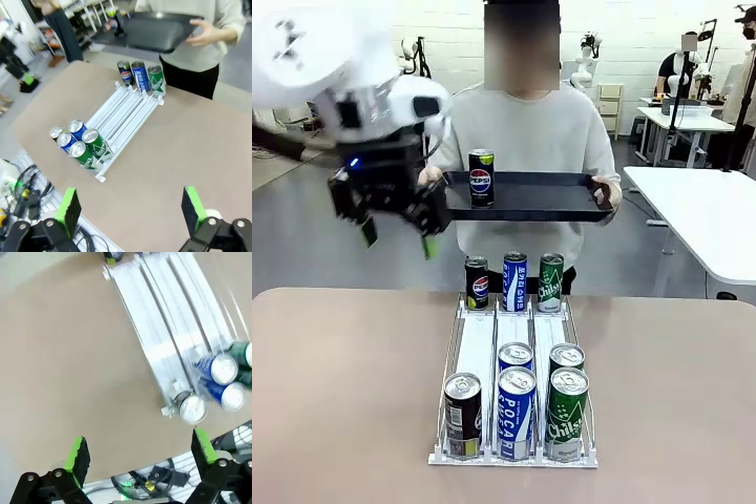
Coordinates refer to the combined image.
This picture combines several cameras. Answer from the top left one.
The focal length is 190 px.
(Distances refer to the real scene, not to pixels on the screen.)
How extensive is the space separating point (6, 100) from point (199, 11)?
3.228 meters

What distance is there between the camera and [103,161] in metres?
0.626

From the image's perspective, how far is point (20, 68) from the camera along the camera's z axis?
49.3cm

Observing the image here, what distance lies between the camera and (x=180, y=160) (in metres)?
0.574

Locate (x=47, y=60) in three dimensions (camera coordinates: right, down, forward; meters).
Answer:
(-1.382, -1.145, 3.032)

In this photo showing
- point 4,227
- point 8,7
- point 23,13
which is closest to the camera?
point 4,227

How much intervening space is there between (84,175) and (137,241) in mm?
291

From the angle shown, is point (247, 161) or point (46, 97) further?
point (46, 97)

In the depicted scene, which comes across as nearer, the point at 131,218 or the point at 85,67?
the point at 131,218

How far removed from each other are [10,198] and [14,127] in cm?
38.9

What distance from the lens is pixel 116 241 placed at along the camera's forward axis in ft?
1.585

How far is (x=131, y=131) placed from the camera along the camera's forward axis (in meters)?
0.688

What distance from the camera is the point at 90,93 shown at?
2.934ft

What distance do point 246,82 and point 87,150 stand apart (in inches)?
76.60

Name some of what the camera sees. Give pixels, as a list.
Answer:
- tray [155,31]

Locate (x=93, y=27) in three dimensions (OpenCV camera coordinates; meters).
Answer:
(-0.558, -1.661, 2.911)

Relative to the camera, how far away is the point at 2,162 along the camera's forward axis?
844 millimetres

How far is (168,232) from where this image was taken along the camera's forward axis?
0.458m
